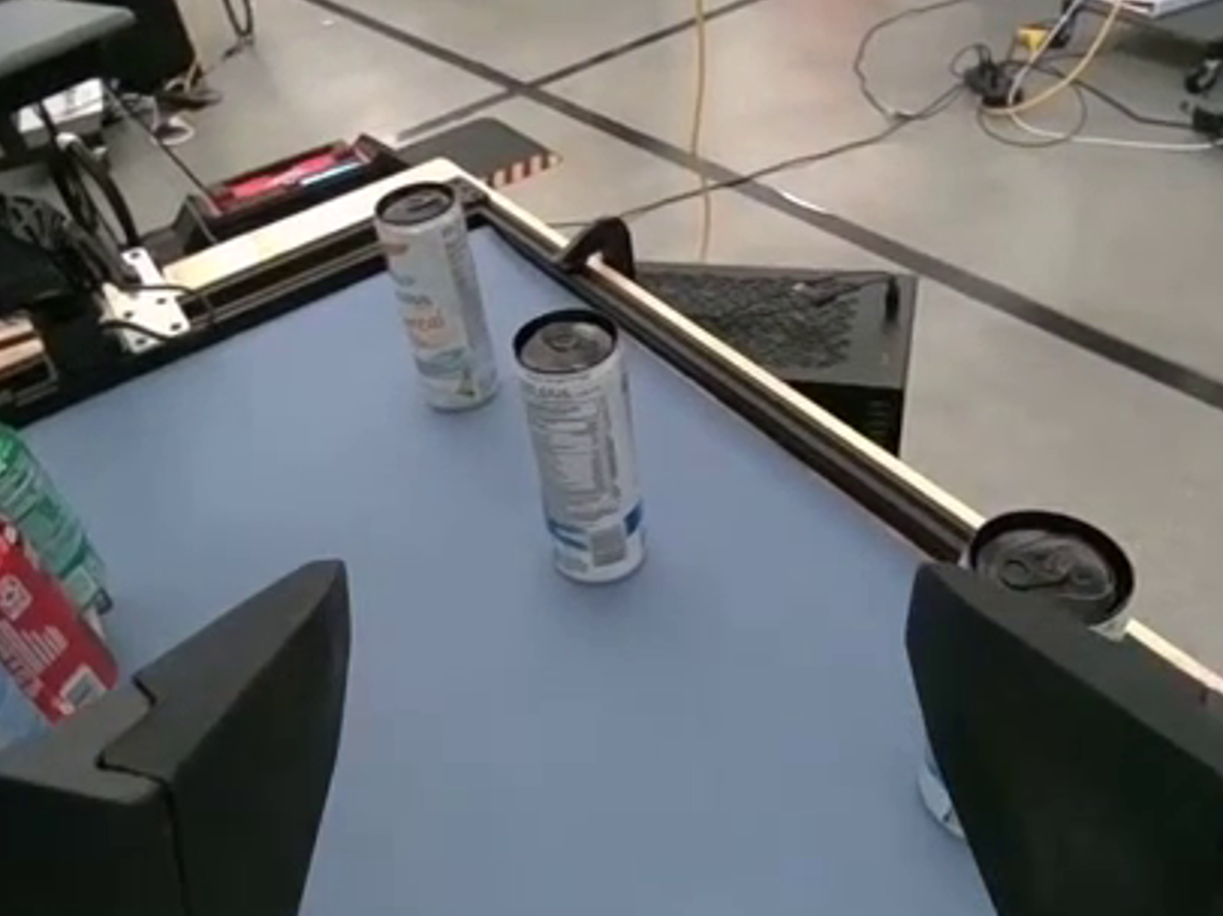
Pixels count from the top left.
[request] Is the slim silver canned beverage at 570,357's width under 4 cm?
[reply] nope
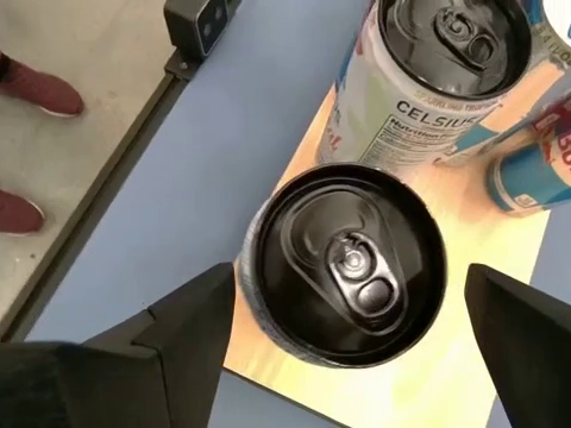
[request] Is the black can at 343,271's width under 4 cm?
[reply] nope
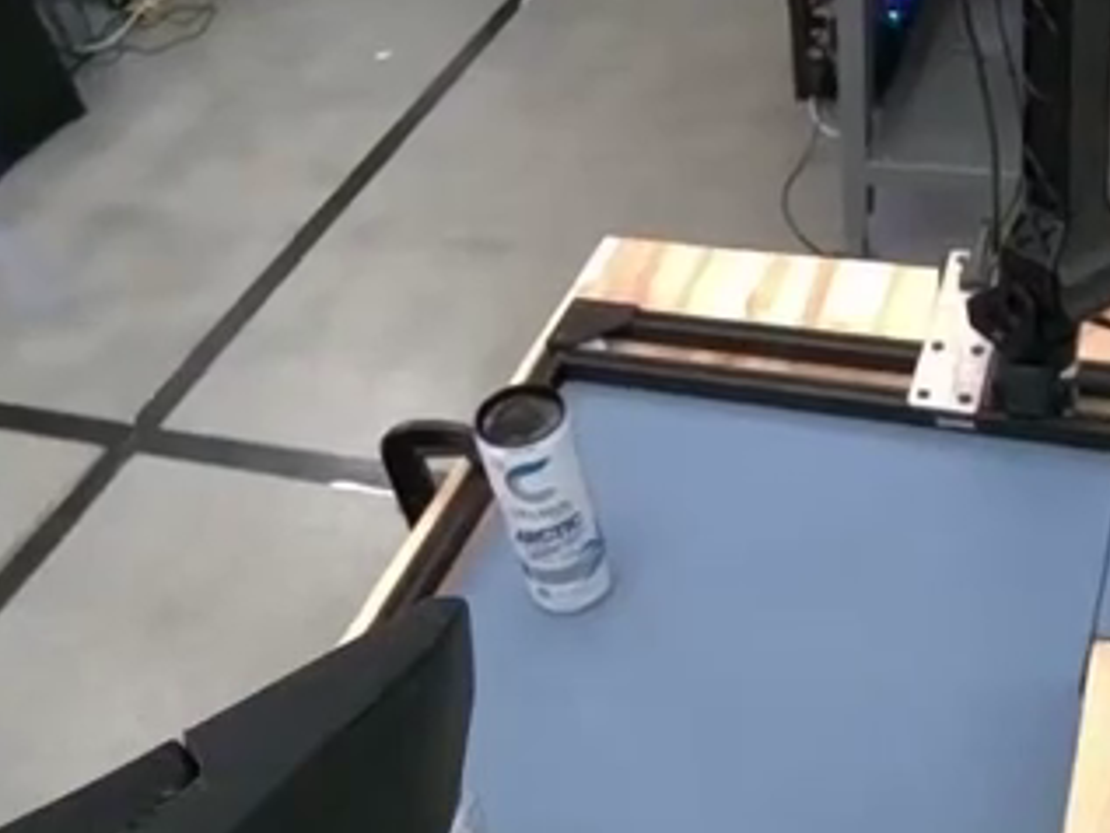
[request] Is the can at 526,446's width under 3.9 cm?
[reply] nope
